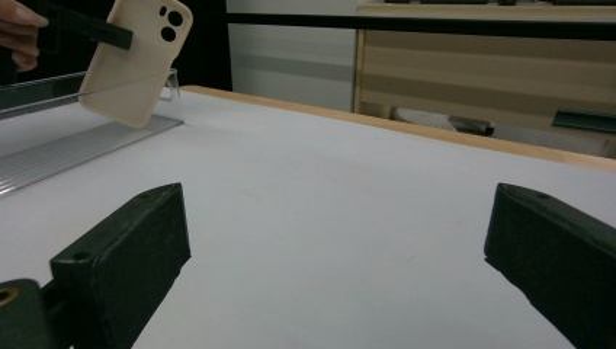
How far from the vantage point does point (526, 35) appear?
33.89 inches

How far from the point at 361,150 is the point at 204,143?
0.630 feet

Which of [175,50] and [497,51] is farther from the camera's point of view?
[497,51]

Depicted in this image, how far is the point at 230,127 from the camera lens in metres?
0.439

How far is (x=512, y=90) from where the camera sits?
1212 millimetres

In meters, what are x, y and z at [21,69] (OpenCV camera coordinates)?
(-0.319, -0.117, 0.350)

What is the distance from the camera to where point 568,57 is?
1.075m

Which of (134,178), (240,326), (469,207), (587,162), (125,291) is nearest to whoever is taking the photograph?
(125,291)

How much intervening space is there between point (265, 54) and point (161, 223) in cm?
173.0

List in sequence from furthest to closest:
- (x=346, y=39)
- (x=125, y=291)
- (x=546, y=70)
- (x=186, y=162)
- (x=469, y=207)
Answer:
(x=346, y=39) → (x=546, y=70) → (x=186, y=162) → (x=469, y=207) → (x=125, y=291)

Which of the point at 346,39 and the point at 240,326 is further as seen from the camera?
the point at 346,39

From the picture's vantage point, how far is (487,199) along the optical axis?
0.279 meters

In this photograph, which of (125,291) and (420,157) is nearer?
(125,291)

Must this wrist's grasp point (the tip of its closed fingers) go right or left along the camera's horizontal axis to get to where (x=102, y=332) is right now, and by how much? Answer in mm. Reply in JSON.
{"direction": "left", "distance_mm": 48}

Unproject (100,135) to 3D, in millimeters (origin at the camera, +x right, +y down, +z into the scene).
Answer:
(-266, -49, 405)

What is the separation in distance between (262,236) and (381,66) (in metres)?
1.348

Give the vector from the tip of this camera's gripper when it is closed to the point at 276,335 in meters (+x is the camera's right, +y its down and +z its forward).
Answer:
(-0.025, 0.080, 0.057)

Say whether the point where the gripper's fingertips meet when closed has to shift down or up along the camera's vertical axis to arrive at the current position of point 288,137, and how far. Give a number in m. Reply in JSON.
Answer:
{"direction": "up", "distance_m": 0.054}

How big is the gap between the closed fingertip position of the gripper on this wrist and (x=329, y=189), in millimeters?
184

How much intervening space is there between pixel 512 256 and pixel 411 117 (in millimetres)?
1890

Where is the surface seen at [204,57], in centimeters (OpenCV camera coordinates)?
(-46.8, -52.8, 142.7)

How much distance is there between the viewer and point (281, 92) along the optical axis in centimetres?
172.9

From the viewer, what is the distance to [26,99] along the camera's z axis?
35.4 cm

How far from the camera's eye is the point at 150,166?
1.111 feet

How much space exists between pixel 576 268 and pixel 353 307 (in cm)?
13.3

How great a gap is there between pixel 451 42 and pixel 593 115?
56.0 centimetres

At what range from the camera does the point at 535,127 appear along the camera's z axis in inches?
48.51
